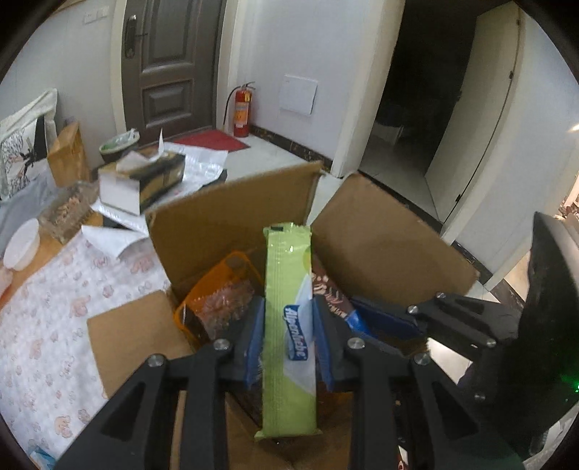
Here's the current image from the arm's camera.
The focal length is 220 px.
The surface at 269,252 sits 14 centimetres from the camera.
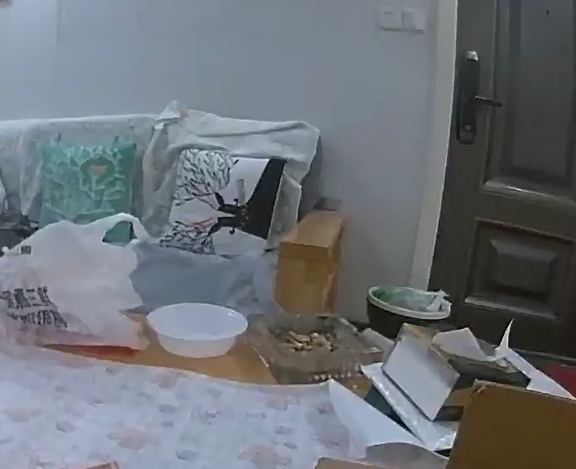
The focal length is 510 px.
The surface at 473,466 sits 26 centimetres from the camera.
